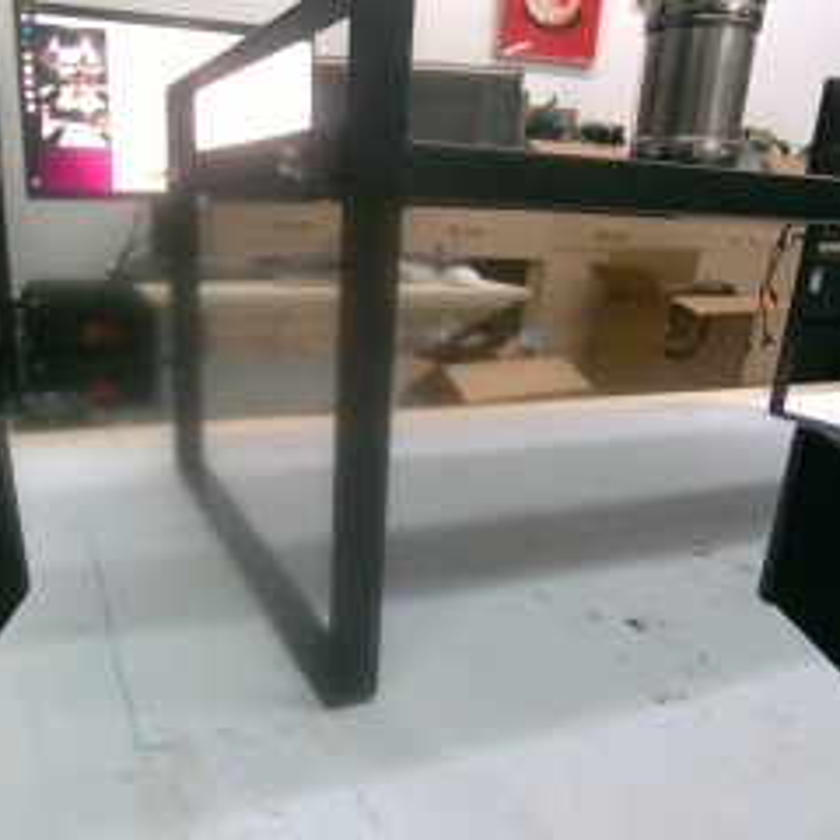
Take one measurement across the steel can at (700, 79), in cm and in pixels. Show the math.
Physical span ≈ 3.8 cm
Endpoints: (647, 76), (748, 83)
Apparent span = √((748 − 647)² + (83 − 76)²) = 101 px
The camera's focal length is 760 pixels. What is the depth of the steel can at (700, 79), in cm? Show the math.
Depth = focal length × physical span ÷ apparent span = 760 × 3.8 ÷ 101 = 28.6 cm
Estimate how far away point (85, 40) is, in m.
1.483
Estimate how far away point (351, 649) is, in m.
0.205
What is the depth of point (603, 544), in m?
0.320
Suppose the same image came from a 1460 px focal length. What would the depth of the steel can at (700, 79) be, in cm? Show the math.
Depth = focal length × physical span ÷ apparent span = 1460 × 3.8 ÷ 101 = 54.9 cm
